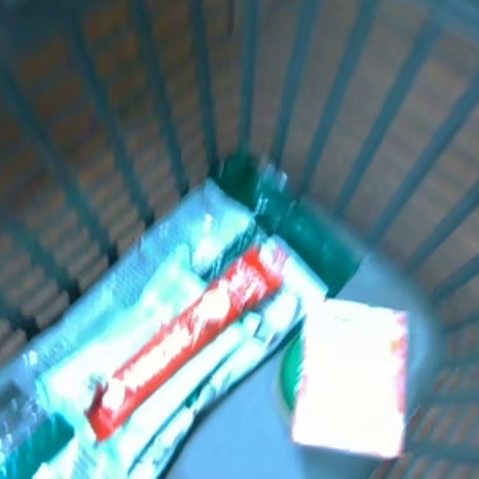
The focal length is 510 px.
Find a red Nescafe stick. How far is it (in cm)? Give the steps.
Location: (248, 282)
Opposite edges: (88, 421), (283, 252)
Size in pixels = √((283 - 88)² + (421 - 252)²) = 258 px
Physical size ≈ 17.5 cm
Depth = focal length × physical size / size in pixels = 510 × 17.5 / 258 = 34.6 cm
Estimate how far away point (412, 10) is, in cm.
23.3
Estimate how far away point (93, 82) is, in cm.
24.8
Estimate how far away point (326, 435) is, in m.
0.254
